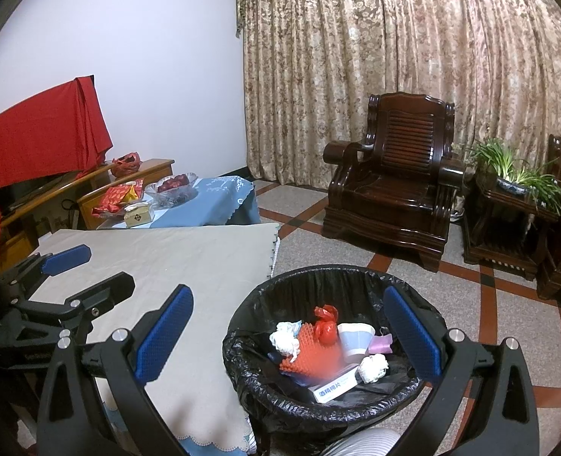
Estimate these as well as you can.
[request] Could you figure out which of the beige cloth at (173,263) and the red knotted bag at (324,328) is farther away?
[reply] the beige cloth
[request] Ranking the paper cup at (354,340) and the blue-clothed table at (219,202) by distance from the camera, which comes out farther?
[reply] the blue-clothed table
[request] Now find how far the spot at pixel (208,203) is from the fruit bowl at (173,189).
[reply] 0.162 m
[request] Let me know the depth of the fruit bowl at (173,189).
[reply] 0.888 m
[request] Which one is closer to the lens, the white box at (331,388) or the black bag at (249,376), in this image?
[reply] the black bag
